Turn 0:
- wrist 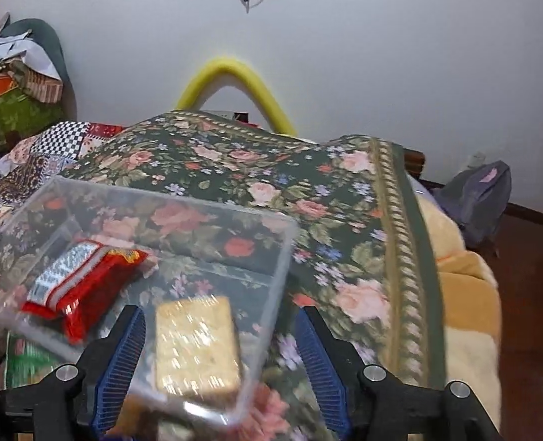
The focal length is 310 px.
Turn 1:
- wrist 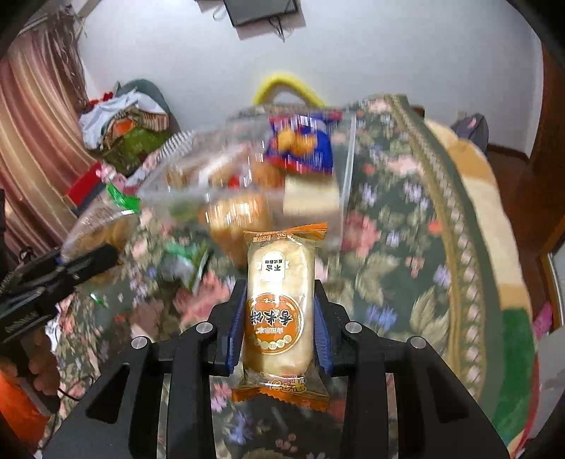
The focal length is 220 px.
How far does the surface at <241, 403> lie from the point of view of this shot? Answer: 128 mm
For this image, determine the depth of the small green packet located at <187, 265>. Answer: 209 mm
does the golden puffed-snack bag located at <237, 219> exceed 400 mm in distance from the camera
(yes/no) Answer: No
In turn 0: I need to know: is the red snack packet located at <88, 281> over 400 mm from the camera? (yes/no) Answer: No
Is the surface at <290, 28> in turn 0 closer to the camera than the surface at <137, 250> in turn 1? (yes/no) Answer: No
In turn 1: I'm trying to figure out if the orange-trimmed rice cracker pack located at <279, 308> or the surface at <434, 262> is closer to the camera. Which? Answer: The orange-trimmed rice cracker pack located at <279, 308>
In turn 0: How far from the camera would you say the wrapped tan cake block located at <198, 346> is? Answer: 190 mm
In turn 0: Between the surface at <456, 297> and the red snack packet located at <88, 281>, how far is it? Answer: 352 mm
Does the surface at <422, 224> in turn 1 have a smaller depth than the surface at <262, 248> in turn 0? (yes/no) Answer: Yes
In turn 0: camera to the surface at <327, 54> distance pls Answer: 1161 mm
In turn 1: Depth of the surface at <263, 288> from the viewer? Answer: 101 mm
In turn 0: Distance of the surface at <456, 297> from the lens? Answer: 274 mm
